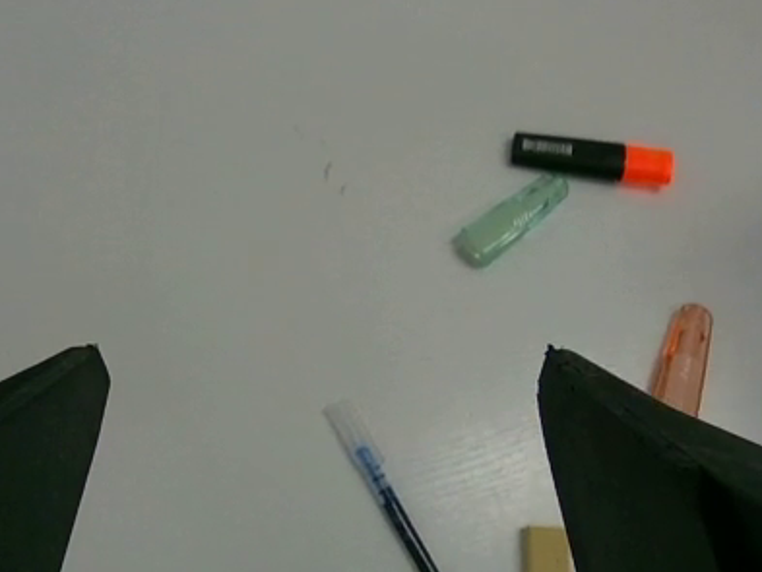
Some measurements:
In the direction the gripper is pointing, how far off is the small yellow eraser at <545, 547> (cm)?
7 centimeters
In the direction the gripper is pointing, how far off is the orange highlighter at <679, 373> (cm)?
16 centimeters
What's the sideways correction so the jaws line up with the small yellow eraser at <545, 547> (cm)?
Right by 11 centimeters
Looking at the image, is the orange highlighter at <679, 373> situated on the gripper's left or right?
Right
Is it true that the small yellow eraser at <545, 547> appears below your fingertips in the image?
Yes
